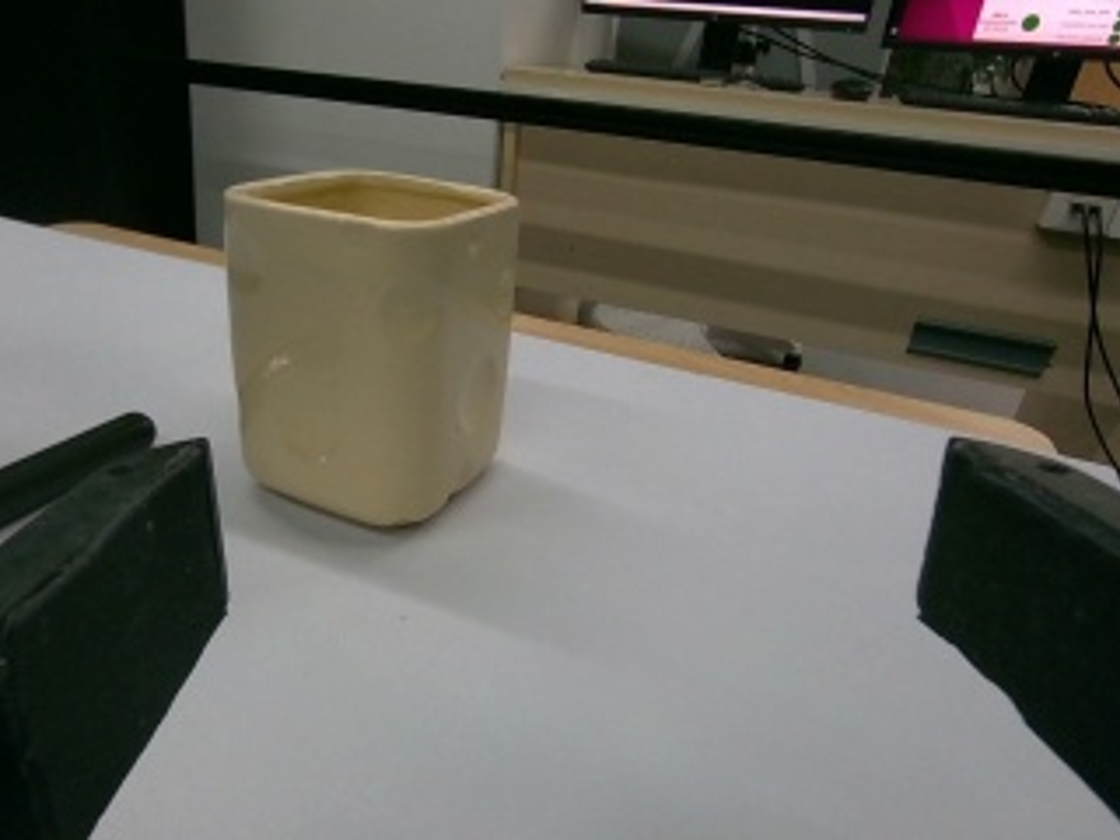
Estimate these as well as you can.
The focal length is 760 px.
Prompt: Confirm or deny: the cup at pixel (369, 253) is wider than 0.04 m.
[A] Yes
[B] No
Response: [A] Yes

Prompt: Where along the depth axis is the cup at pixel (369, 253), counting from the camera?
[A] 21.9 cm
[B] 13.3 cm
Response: [A] 21.9 cm

